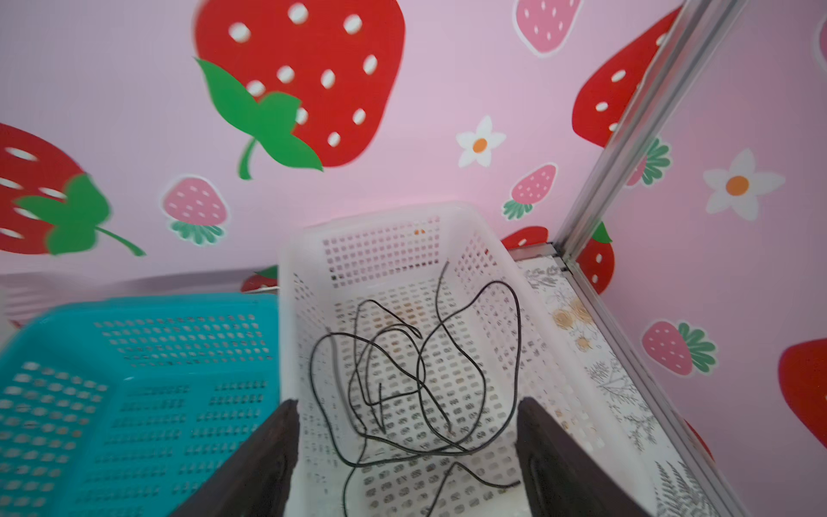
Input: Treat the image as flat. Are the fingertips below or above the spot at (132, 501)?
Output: Above.
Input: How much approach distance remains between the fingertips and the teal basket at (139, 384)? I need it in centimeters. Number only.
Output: 18.5
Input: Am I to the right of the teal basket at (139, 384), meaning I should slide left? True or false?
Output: True.
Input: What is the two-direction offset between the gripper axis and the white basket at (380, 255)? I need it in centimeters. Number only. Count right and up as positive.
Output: [-3.6, -10.5]
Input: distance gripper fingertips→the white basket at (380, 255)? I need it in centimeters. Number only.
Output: 32.7
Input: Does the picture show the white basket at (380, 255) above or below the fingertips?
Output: Above.
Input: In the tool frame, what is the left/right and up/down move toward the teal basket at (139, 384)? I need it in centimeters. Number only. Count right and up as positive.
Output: [-32.1, -20.4]
